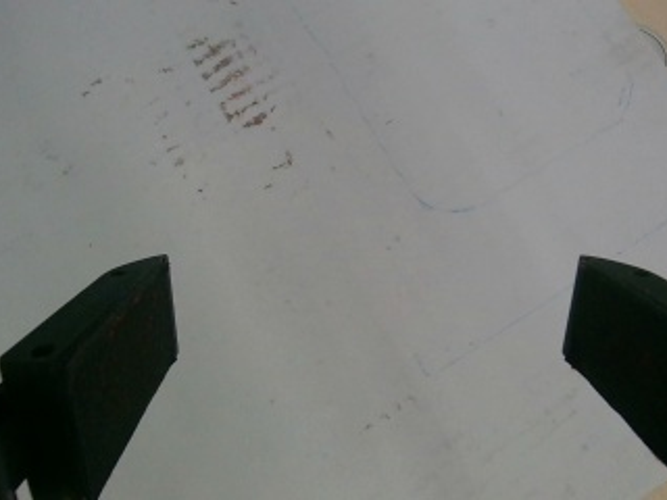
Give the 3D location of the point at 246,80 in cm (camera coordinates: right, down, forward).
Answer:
(-5.6, -11.0, 29.2)

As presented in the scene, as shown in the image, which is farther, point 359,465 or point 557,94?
point 557,94

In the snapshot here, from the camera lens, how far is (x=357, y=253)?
0.278 meters

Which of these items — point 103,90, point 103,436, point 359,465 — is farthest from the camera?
point 103,90

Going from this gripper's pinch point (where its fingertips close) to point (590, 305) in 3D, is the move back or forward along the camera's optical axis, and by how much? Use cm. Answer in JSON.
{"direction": "back", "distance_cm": 2.0}

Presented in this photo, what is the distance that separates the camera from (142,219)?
10.74 inches

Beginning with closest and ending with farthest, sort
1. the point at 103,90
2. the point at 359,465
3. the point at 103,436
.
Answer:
the point at 103,436, the point at 359,465, the point at 103,90

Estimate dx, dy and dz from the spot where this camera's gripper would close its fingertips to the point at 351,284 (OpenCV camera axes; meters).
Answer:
(0.004, 0.014, 0.162)

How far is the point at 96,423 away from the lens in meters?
0.066

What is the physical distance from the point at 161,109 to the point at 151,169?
4.0cm

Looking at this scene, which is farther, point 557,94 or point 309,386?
point 557,94

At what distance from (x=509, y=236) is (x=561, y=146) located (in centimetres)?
7.2

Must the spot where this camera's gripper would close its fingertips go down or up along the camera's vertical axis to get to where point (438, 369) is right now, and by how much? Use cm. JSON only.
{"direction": "down", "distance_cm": 6.5}

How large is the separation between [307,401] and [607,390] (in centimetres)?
19.6

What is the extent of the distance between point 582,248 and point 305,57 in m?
0.217

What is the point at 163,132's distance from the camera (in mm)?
283

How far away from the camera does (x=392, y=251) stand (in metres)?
0.280

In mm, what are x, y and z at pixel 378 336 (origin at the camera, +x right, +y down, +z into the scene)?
(27, 51, 270)

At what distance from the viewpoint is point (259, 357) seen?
0.264 m

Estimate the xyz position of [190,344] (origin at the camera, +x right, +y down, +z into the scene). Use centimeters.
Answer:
(-8.3, 5.5, 26.3)

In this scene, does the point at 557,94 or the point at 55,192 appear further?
the point at 557,94

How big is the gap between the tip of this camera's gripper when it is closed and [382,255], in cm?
16.8

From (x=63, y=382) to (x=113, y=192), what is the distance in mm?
244

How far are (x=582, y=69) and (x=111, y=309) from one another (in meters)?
0.342

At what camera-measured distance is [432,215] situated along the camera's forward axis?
0.285 metres

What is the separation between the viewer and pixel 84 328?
0.066 metres

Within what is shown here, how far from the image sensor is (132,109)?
0.932 feet
